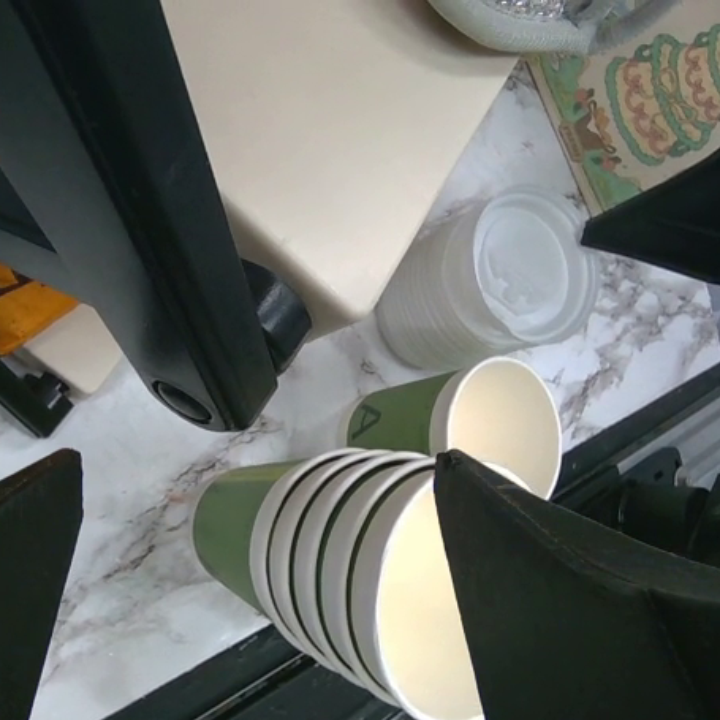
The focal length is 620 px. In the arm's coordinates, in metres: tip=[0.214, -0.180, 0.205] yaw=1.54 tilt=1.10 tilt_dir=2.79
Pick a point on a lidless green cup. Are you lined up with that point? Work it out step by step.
Lidless green cup: pixel (228, 505)
Going straight down, the gripper lands at: (75, 468)
Offset right in the picture ≈ 0.059 m
Offset up in the picture ≈ -0.018 m
Picture right, in the arm's axes = (cos(yaw), sin(yaw)) = (cos(1.54), sin(1.54)) = (0.031, 1.000)
Picture up, in the arm's axes = (-sin(yaw), cos(yaw)) = (-1.000, 0.031)
Move = offset right * picture right + offset up * picture up = 0.059 * (0.031, 1.000) + (-0.018) * (-1.000, 0.031) = (0.020, 0.058) m
Target = tip + move = (0.214, -0.180) + (0.020, 0.058) = (0.234, -0.122) m
Length of the move = sqrt(0.020^2 + 0.058^2) = 0.061 m
Lined up (within 0.02 m)? 0.061 >= 0.02, so no
